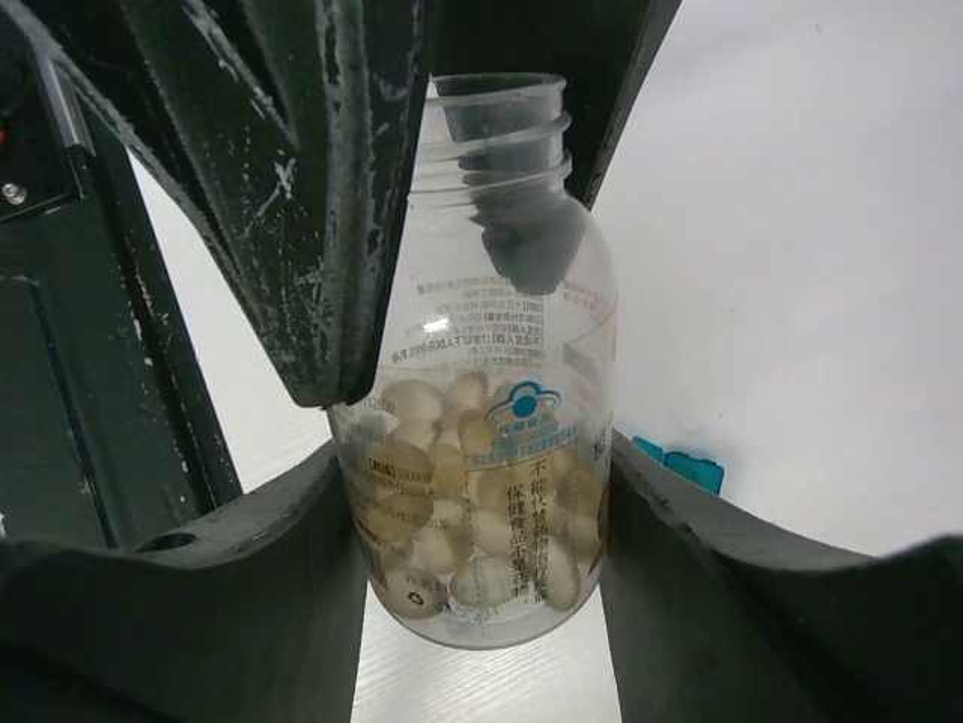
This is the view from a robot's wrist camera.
Input: how far r the fingers from the bottle at x=473, y=452
I need it in mm. Tell me briefly.
Output: Approximately 61 mm.
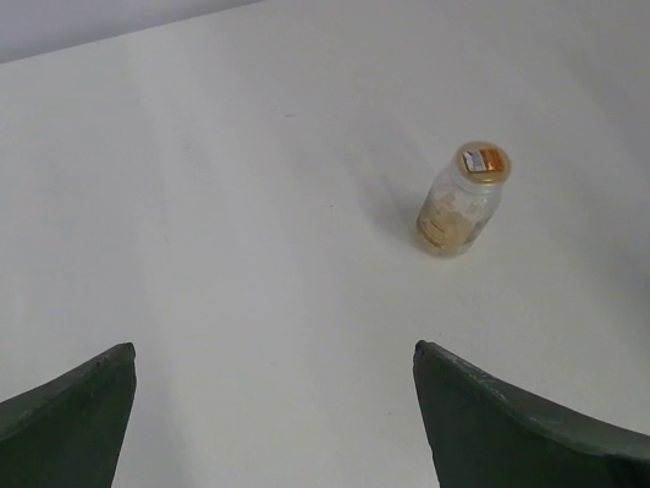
Input: how far r the fingers from the amber vial at x=464, y=196
I need it in mm. Tell me briefly.
Output: Approximately 240 mm.
